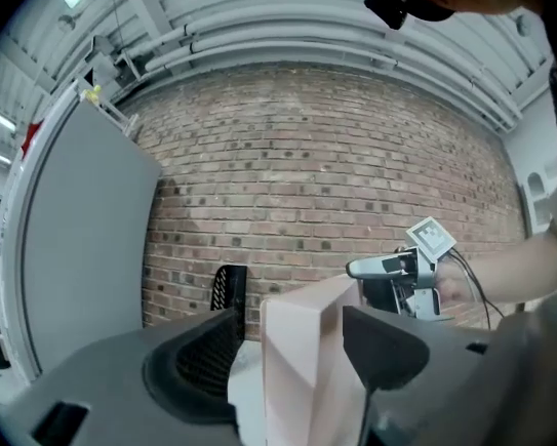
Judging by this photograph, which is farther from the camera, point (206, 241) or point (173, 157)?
point (173, 157)

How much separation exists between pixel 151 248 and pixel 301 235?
718 mm

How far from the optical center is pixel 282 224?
2.040 ft

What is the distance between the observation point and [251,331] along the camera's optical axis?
0.533m

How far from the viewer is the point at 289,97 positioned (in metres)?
0.784

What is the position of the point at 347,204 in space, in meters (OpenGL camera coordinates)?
(0.290, 0.082, -0.620)

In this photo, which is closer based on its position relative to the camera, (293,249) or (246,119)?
(293,249)

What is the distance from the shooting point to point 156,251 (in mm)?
637

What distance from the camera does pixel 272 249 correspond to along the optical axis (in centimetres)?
60.3

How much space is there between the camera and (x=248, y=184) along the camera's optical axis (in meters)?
0.672

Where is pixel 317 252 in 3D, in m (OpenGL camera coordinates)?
(0.153, -0.117, -0.588)

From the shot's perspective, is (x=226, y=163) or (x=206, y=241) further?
(x=226, y=163)

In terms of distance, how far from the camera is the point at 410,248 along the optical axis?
0.180m

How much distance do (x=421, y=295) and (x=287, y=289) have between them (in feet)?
1.544

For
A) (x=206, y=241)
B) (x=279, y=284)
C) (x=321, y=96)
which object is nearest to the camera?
(x=279, y=284)

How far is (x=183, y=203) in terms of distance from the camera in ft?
2.228

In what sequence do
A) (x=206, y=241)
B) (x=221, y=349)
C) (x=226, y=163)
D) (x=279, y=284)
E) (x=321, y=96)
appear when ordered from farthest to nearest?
(x=321, y=96)
(x=226, y=163)
(x=206, y=241)
(x=279, y=284)
(x=221, y=349)

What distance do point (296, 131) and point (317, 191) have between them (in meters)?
0.340

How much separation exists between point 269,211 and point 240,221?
0.415ft

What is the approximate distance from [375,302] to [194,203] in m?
0.754

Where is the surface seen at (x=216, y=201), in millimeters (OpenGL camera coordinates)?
(-272, 97, -666)

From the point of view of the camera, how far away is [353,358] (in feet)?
0.201

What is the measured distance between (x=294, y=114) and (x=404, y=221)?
0.777 metres
